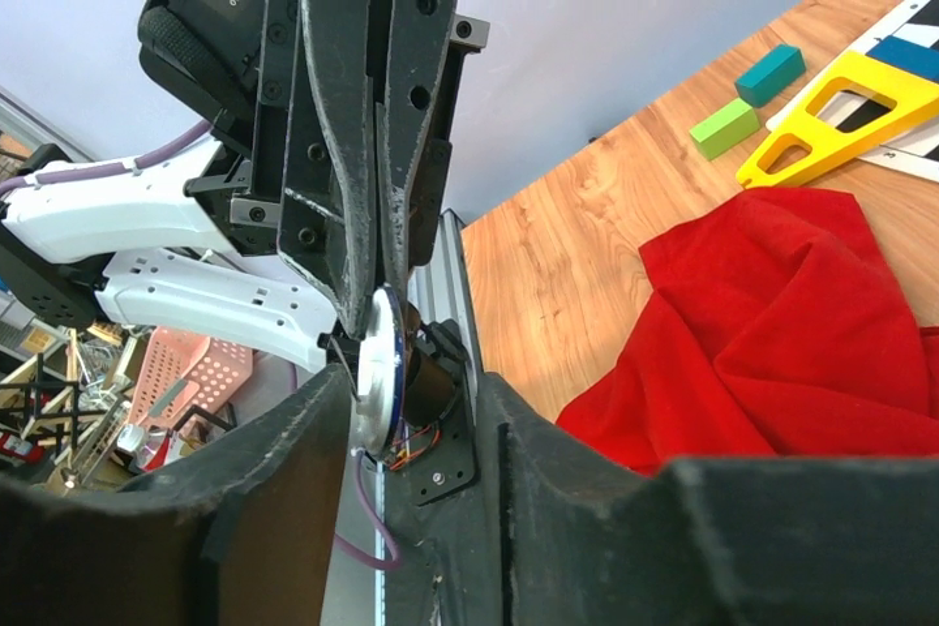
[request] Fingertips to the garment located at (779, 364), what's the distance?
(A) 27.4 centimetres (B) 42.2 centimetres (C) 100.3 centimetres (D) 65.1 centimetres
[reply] A
